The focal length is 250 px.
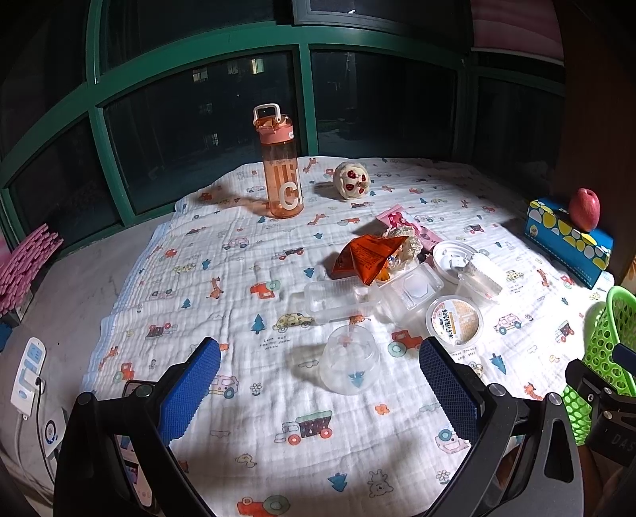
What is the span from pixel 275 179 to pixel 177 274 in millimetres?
259

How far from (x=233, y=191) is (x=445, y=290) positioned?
1.935ft

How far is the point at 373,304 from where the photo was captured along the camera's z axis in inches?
12.04

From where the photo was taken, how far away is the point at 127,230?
0.578 metres

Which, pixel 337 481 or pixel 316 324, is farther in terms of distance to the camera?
pixel 316 324

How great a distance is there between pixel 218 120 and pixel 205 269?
44.8cm

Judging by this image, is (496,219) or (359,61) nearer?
(496,219)

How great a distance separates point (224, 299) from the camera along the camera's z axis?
0.335m

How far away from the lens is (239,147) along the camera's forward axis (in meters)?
0.611

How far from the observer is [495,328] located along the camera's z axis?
0.249m

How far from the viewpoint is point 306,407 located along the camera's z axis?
0.693 feet

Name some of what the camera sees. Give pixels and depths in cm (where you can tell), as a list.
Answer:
- clear empty cup (350, 364)
- small plush toy (352, 181): 51.2 cm
- window (199, 131)
- power strip (28, 374)
- green mesh basket (604, 350)
- labelled pudding cup (454, 321): 23.6 cm

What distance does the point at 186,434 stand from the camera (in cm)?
18.3

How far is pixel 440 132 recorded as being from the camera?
0.726 meters

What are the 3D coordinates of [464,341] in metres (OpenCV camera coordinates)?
(0.159, 0.076, 0.223)

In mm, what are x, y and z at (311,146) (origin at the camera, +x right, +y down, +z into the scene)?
(-16, -361, 647)

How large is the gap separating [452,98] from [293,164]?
28.93 inches

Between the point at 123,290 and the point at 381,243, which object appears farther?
the point at 123,290
